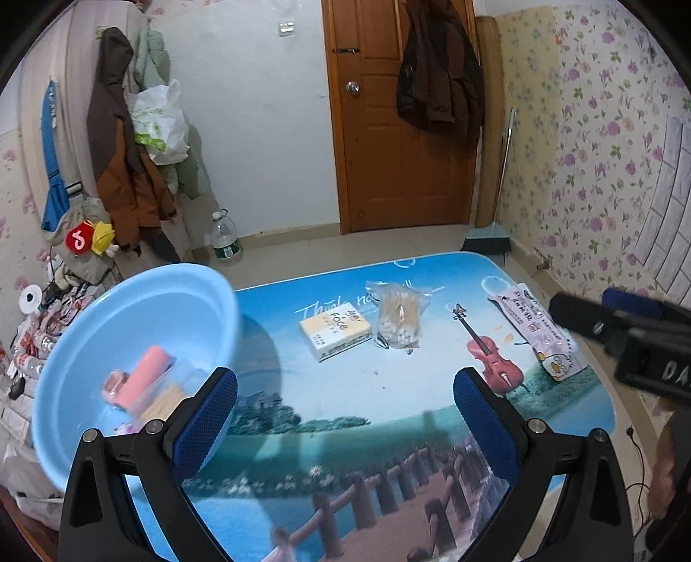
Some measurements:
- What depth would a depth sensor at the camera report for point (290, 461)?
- 18cm.
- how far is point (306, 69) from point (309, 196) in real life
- 76cm.
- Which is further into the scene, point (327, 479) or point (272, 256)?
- Point (272, 256).
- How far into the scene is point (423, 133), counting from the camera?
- 129cm.
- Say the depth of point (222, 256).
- 143cm.
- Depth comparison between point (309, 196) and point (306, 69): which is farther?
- Point (309, 196).
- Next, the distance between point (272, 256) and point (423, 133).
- 115cm.
